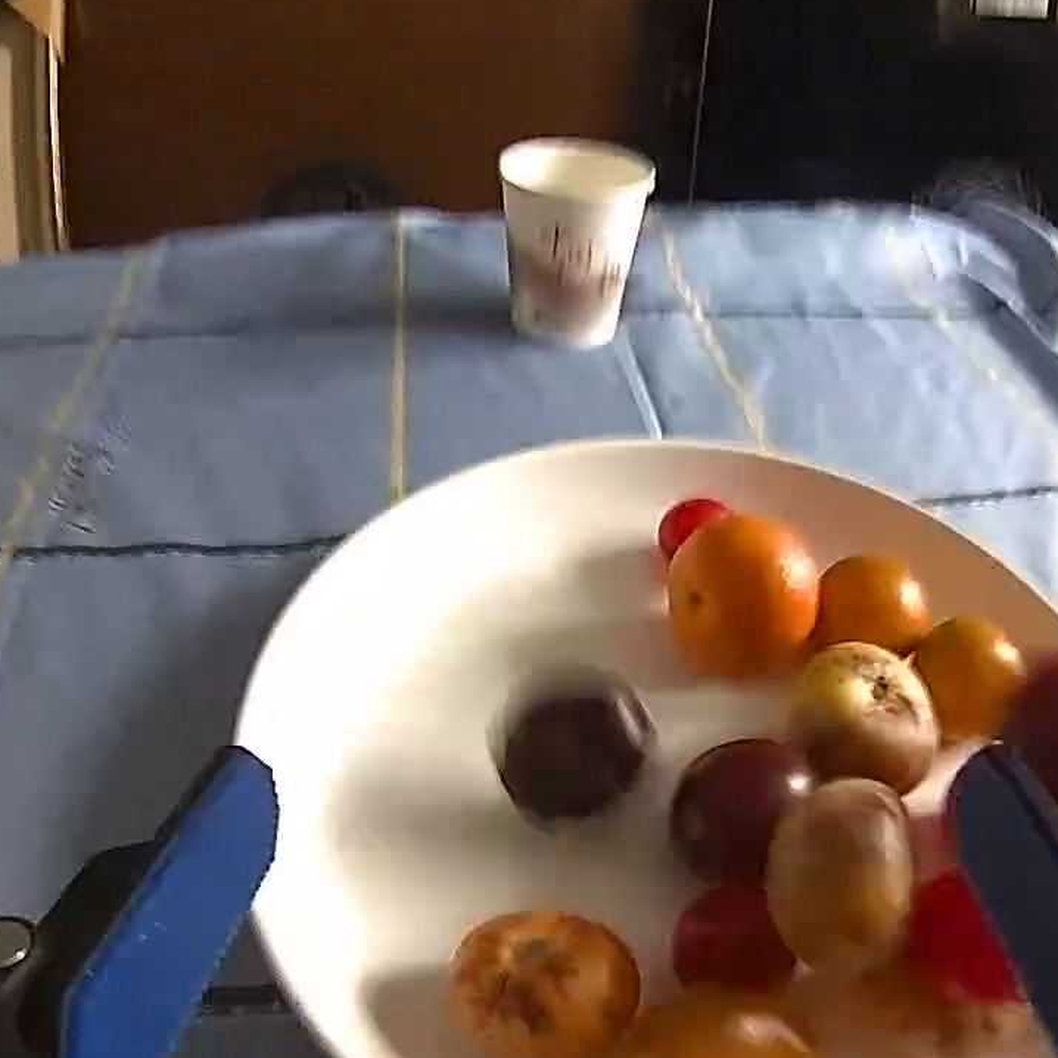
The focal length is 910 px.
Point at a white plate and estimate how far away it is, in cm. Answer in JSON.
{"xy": [523, 563], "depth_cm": 29.8}
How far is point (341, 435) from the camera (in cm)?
36.8
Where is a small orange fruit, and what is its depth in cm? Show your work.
Pixel: (744, 584)
Endpoints: (743, 515), (743, 677)
Size in the image = 677 − 515 = 162 px
True size ≈ 4.8 cm
Distance from the camera = focal length × true size ÷ size in the image = 910 × 4.8 ÷ 162 = 27.0 cm
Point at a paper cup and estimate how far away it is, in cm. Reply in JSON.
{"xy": [572, 198], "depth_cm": 38.5}
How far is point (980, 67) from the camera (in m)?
1.143
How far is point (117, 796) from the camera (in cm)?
22.8
